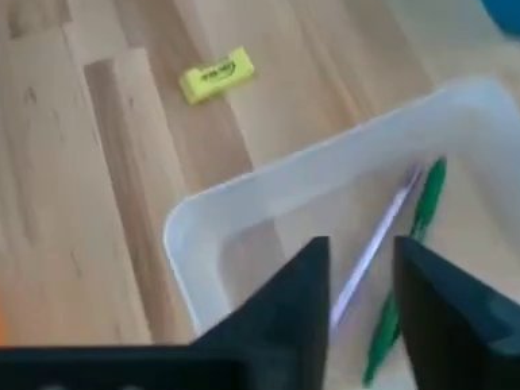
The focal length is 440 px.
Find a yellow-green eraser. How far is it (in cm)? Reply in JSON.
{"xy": [214, 78], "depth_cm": 29.6}
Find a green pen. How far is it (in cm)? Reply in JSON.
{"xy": [385, 338], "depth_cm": 24.6}
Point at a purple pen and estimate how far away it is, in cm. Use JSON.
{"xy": [339, 308], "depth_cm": 25.3}
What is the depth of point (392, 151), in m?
0.271
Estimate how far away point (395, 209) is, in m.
0.267
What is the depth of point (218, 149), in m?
0.285
